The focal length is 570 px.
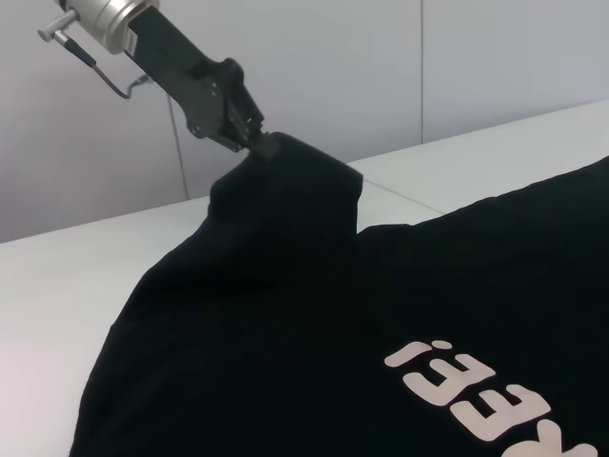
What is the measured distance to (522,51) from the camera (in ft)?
3.175

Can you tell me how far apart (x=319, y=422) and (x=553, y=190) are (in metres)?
0.446

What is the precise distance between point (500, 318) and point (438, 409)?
0.376 feet

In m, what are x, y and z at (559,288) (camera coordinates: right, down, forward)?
(0.199, 0.046, 0.463)

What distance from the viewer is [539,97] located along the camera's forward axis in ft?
3.316

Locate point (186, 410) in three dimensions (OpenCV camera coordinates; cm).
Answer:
(-7.6, 11.2, 35.8)

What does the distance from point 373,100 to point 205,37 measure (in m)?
0.276

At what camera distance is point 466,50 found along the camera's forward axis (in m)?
0.933

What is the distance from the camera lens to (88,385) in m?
0.389

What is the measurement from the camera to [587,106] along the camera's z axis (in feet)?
3.367

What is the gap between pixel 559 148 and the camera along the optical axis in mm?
815

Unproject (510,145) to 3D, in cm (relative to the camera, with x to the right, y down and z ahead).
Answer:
(29.5, -12.5, 85.4)

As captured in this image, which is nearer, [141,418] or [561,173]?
[141,418]

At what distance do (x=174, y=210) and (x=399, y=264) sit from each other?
1.084 feet

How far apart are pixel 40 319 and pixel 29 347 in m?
0.044

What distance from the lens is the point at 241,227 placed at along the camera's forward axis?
1.671 ft

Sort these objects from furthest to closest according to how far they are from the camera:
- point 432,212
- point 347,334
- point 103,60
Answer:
point 103,60 → point 432,212 → point 347,334

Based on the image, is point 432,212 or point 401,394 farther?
point 432,212

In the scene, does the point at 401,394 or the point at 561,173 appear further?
the point at 561,173

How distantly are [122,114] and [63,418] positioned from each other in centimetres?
49.3

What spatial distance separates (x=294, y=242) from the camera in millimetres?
514

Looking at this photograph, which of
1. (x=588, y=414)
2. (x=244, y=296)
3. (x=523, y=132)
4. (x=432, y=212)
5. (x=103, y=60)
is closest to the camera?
(x=588, y=414)

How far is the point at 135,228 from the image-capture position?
680 millimetres
